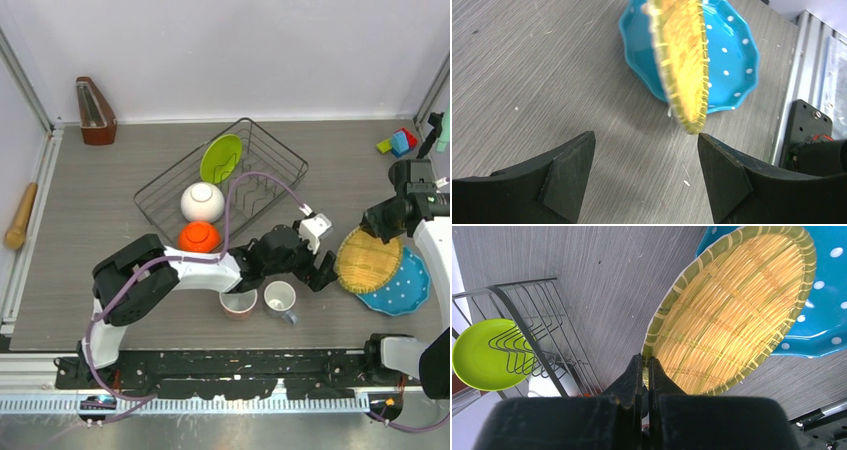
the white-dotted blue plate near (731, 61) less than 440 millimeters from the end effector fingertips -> Yes
